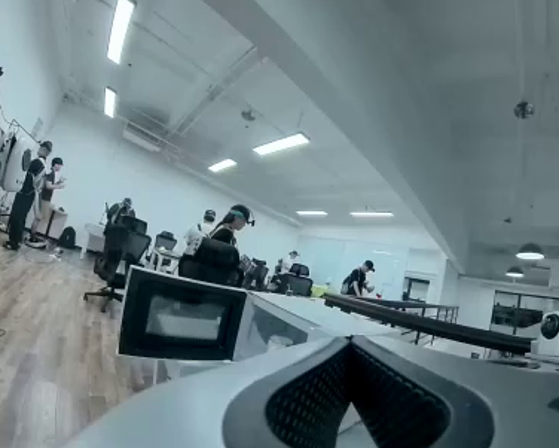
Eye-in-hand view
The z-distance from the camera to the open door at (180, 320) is 0.6 metres.
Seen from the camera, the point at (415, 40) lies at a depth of 1.5 metres.
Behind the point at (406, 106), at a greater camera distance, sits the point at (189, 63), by 1.2 metres.
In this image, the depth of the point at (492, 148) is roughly 2.1 metres.
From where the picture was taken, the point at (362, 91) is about 1.3 metres away.
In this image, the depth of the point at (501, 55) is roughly 1.1 metres.
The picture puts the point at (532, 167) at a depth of 1.8 metres.
